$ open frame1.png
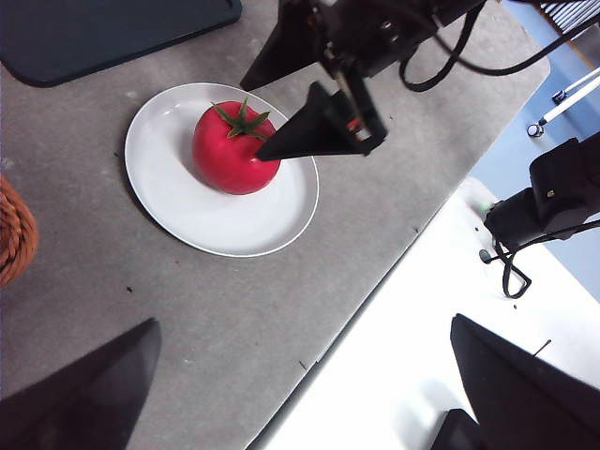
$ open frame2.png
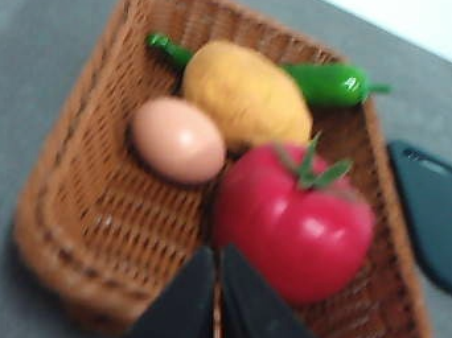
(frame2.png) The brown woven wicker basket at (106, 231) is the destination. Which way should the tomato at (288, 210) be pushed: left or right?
Left
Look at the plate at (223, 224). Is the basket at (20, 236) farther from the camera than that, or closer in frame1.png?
Closer
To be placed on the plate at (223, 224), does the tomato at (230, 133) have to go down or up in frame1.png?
Down
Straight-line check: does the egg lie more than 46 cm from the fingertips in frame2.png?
No
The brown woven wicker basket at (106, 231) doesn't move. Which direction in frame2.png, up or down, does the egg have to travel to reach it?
Down
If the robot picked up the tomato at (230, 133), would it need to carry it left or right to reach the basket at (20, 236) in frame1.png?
Left
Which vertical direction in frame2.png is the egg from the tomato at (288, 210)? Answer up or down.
Up
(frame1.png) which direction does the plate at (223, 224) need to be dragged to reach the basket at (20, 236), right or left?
Left
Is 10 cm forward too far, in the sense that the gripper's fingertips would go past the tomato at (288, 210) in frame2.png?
No
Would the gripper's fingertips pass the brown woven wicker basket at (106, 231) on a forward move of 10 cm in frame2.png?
No
